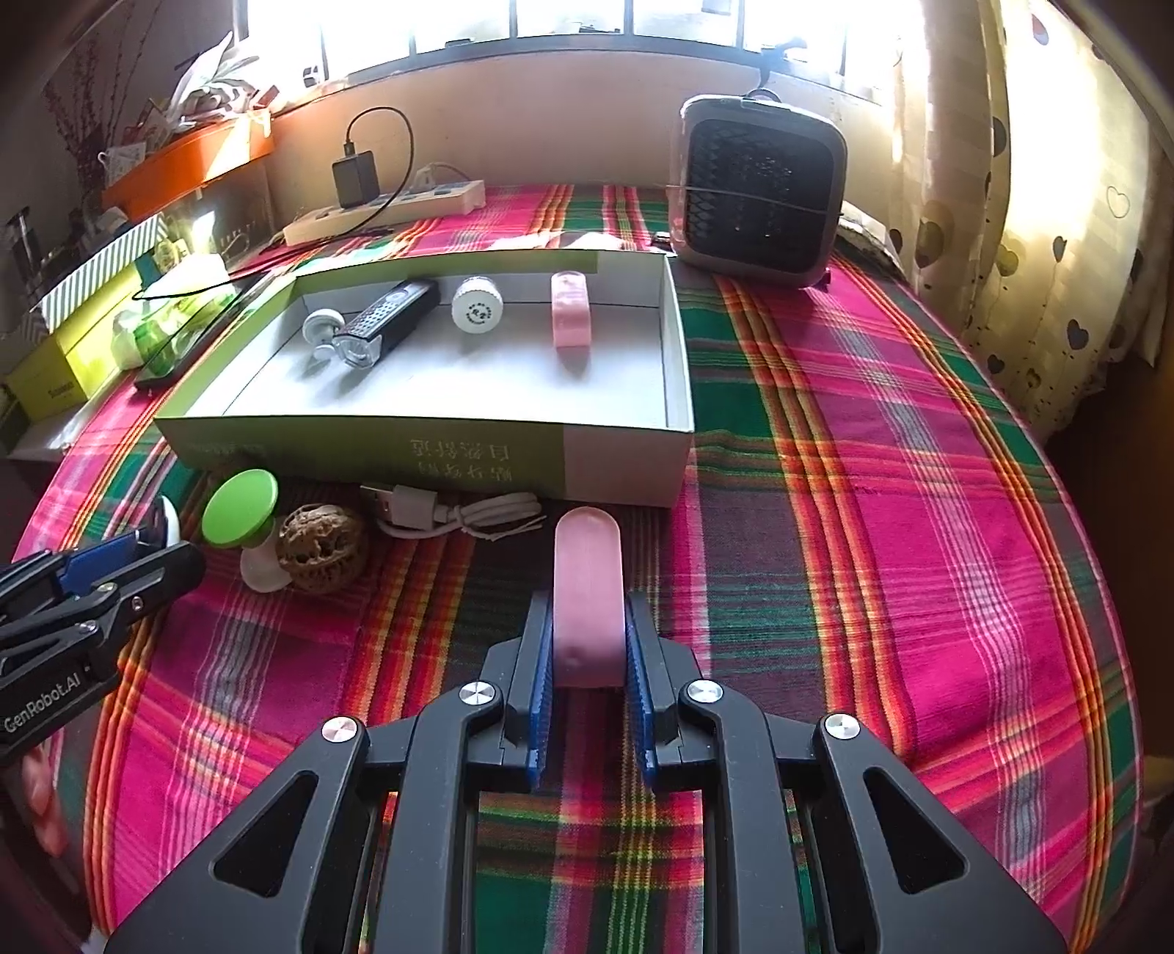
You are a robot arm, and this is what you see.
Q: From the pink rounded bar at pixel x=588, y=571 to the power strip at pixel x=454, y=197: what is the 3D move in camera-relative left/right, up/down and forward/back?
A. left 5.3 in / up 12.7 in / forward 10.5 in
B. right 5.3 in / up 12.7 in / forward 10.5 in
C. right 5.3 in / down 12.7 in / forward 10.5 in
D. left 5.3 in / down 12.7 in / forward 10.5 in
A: A
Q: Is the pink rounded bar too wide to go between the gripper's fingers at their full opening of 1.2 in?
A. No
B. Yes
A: A
